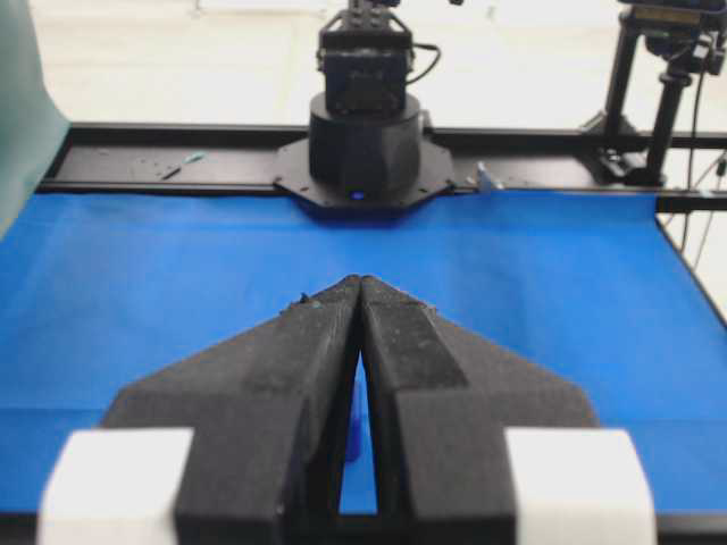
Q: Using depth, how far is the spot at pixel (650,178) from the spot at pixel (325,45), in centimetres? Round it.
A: Close to 41 centimetres.
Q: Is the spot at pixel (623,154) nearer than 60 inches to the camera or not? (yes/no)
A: Yes
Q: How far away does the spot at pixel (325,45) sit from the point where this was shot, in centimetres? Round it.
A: Around 74 centimetres.
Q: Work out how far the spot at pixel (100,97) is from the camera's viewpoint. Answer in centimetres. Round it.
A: 289 centimetres from the camera.
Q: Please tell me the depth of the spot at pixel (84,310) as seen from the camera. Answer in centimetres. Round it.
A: Close to 63 centimetres.
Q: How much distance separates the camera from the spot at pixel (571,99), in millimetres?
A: It's 2683 millimetres away.
